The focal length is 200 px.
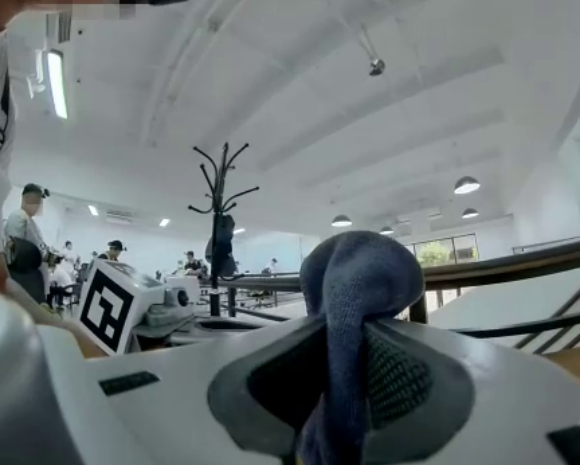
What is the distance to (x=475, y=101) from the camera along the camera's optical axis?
8.286 ft

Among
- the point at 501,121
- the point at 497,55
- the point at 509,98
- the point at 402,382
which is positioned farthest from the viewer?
the point at 501,121

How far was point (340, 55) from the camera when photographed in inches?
97.55

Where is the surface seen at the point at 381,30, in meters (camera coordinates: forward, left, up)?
(1.942, -1.144, 2.953)

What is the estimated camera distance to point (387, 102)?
322.6 centimetres

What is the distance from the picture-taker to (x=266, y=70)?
2857 mm

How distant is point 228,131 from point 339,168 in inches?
117.28

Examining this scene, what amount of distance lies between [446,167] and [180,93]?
6630 mm

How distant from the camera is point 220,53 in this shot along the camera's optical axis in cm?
251.1

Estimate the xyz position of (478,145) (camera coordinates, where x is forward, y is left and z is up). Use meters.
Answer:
(3.505, -4.739, 2.234)

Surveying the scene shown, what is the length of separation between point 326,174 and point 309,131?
5.503 ft

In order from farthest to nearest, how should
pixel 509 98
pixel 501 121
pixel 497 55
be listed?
1. pixel 501 121
2. pixel 509 98
3. pixel 497 55

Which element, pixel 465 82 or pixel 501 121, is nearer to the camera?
pixel 465 82

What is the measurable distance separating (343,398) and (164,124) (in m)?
5.150

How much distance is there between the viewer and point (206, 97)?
333.5cm

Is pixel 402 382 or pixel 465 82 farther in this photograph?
pixel 465 82

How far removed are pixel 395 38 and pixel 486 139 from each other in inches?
143.53

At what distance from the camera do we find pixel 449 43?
1787 mm

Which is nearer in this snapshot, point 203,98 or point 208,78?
point 208,78

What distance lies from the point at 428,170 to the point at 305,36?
4.711 m

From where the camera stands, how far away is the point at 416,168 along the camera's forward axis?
481.2 centimetres

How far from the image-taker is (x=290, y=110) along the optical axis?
3707mm

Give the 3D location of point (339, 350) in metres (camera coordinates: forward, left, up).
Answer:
(0.094, -0.022, -0.060)
